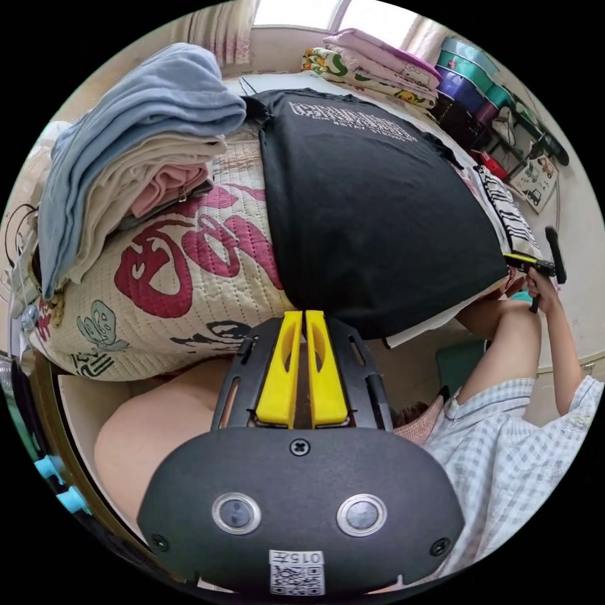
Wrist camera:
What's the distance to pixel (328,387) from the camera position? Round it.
About 7 cm from the camera.
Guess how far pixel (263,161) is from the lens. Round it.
Looks like 20 cm.
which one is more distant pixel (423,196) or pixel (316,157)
Looks like pixel (423,196).
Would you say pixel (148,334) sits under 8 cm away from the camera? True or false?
False.
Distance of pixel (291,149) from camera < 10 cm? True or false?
False.
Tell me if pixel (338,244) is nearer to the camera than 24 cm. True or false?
True.
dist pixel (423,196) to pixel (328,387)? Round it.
roughly 32 cm
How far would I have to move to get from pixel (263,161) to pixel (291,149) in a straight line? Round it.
Somewhere around 4 cm.
